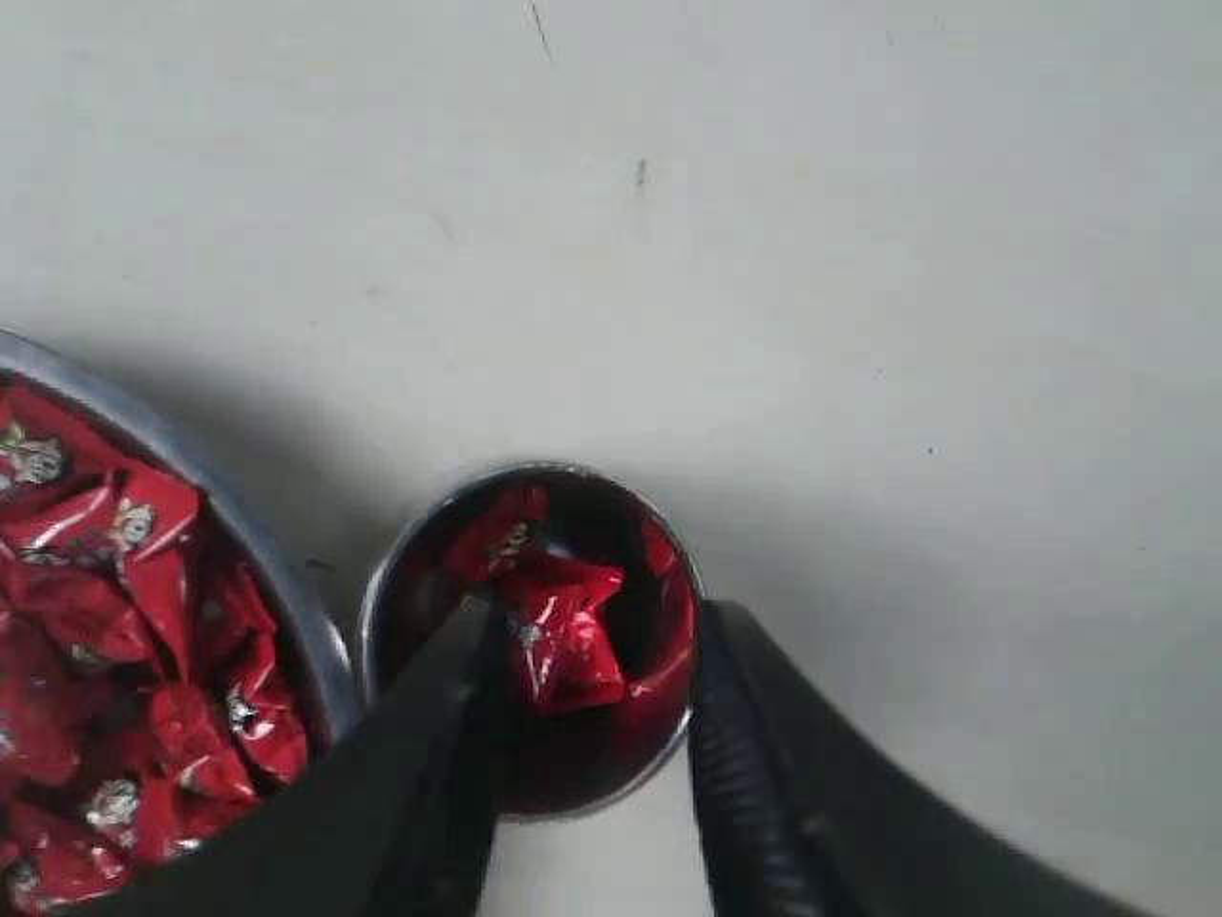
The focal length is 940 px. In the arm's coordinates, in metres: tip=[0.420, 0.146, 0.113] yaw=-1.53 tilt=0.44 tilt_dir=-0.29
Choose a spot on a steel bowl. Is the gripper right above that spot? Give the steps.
Steel bowl: at (319, 673)
Spot straight below the gripper: (529, 577)
Offset right in the picture ~ -0.046 m
Offset up in the picture ~ -0.020 m
Picture right, in the arm's axes = (cos(yaw), sin(yaw)) = (cos(-1.53), sin(-1.53)) = (0.041, -0.999)
Picture up, in the arm's axes = (-sin(yaw), cos(yaw)) = (0.999, 0.041)
Move = offset right * picture right + offset up * picture up = -0.046 * (0.041, -0.999) + (-0.020) * (0.999, 0.041) = (-0.022, 0.045) m
Target = tip + move = (0.420, 0.146) + (-0.022, 0.045) = (0.398, 0.191) m
Length of the move = sqrt((-0.022)**2 + 0.045**2) = 0.050 m
Lined up (within 0.02 m)? 0.050 >= 0.02, so no
